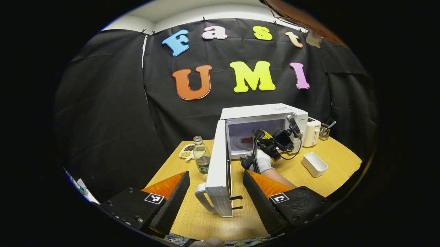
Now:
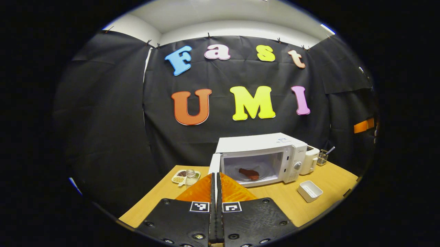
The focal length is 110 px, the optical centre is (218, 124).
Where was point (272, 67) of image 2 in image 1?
[270, 45]
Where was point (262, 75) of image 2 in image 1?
[260, 51]
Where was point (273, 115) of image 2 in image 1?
[273, 87]
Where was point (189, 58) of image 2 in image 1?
[186, 40]
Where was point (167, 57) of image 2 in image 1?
[164, 41]
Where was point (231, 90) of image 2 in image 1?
[230, 64]
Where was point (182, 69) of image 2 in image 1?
[180, 50]
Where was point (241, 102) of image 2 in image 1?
[241, 75]
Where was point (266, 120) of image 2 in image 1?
[266, 92]
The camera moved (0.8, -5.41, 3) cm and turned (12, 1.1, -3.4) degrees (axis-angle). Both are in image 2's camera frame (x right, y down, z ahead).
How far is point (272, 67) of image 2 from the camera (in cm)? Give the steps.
Same point in image 1: (270, 45)
Lens distortion: too large to triangulate
Depth by eye ≈ 77.0 cm
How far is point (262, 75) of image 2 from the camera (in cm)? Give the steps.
Same point in image 1: (260, 51)
Lens distortion: too large to triangulate
Depth by eye ≈ 78.5 cm
